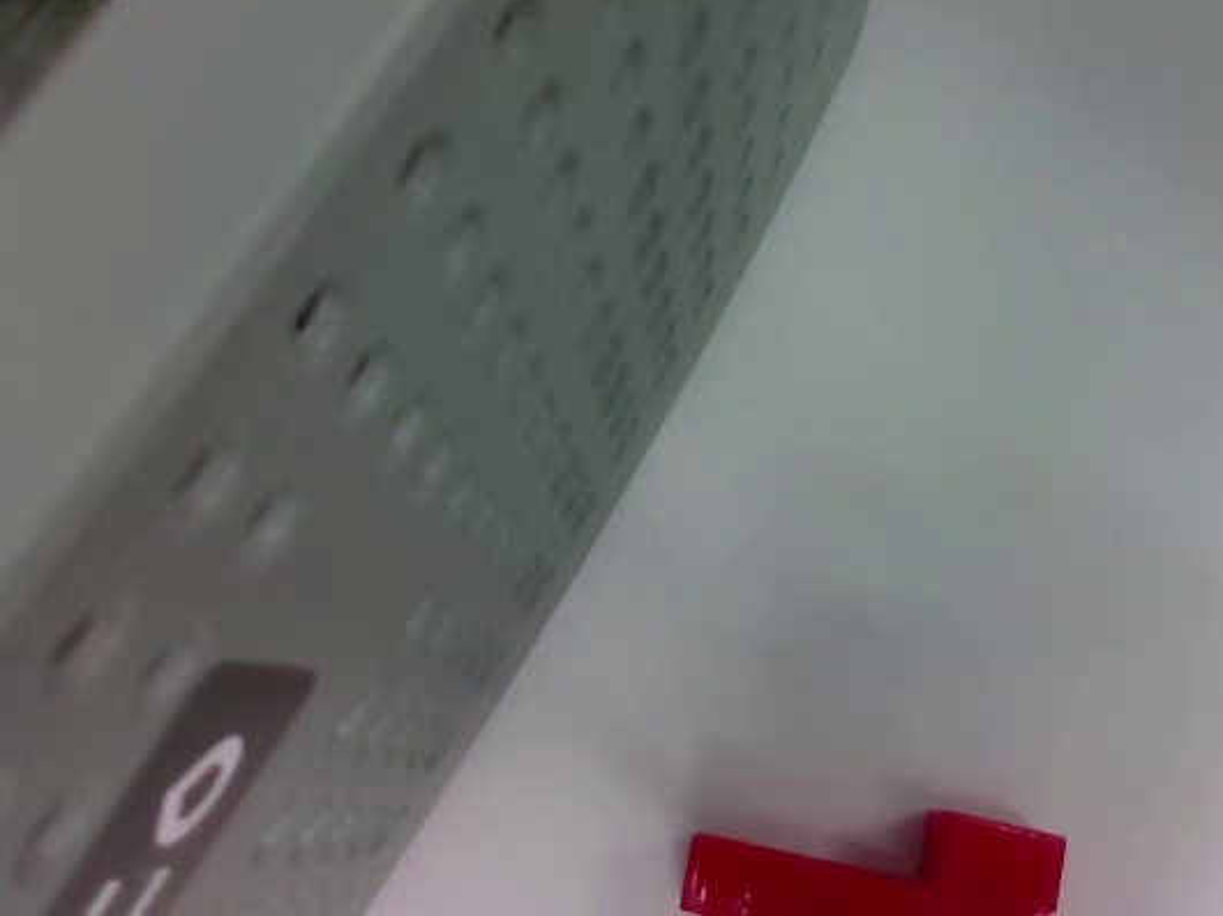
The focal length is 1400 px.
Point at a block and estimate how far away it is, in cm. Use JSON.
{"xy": [875, 877], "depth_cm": 17.8}
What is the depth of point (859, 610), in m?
0.199
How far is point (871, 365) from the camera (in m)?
0.209
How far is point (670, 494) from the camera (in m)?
0.203
